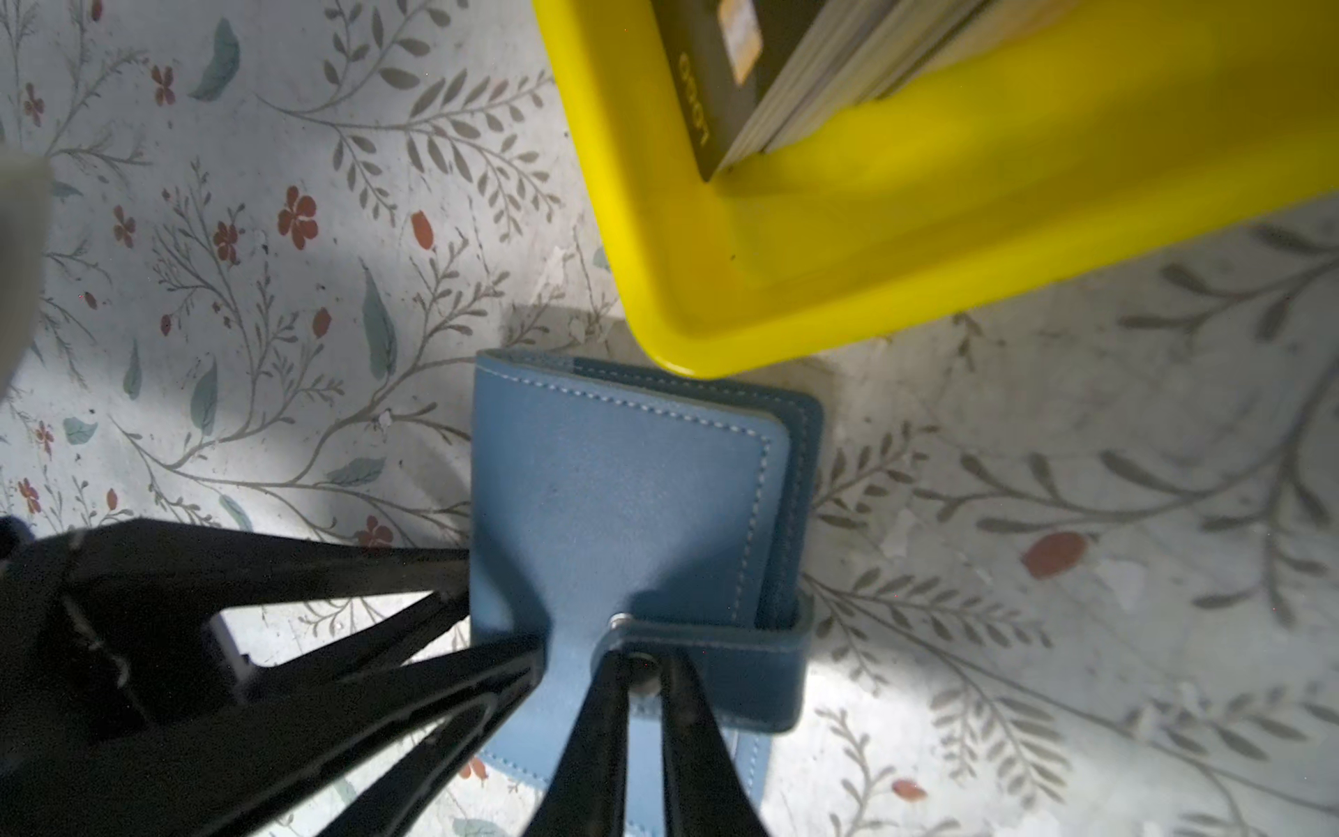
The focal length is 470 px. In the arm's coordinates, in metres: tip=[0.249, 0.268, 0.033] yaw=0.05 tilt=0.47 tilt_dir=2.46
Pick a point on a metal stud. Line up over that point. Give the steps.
Metal stud: at (619, 621)
Spot straight below the gripper: (652, 678)
Error right in the picture: about -0.009 m
Error up in the picture: about 0.007 m
Picture right, in the arm's axes = (cos(yaw), sin(yaw)) = (cos(0.05), sin(0.05)) = (0.999, 0.050)
Picture up, in the arm's axes = (-sin(yaw), cos(yaw)) = (-0.050, 0.999)
Move = error right * picture right + error up * picture up = -0.009 * (0.999, 0.050) + 0.007 * (-0.050, 0.999) = (-0.009, 0.007) m
Goal = tip + move = (0.249, 0.268) + (-0.009, 0.007) = (0.240, 0.275) m
Distance to move = sqrt((-0.009)^2 + 0.007^2) = 0.011 m
Lined up before moving (within 0.02 m)? 0.011 < 0.02, so yes
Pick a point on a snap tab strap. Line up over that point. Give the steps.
Snap tab strap: at (731, 670)
Spot straight below the gripper: (652, 678)
Error right in the picture: about 0.015 m
Error up in the picture: about 0.004 m
Picture right, in the arm's axes = (cos(yaw), sin(yaw)) = (cos(0.05), sin(0.05)) = (0.999, 0.050)
Picture up, in the arm's axes = (-sin(yaw), cos(yaw)) = (-0.050, 0.999)
Move = error right * picture right + error up * picture up = 0.015 * (0.999, 0.050) + 0.004 * (-0.050, 0.999) = (0.015, 0.005) m
Goal = tip + move = (0.249, 0.268) + (0.015, 0.005) = (0.264, 0.273) m
Distance to move = sqrt(0.015^2 + 0.005^2) = 0.016 m
Lined up before moving (within 0.02 m)? 0.016 < 0.02, so yes
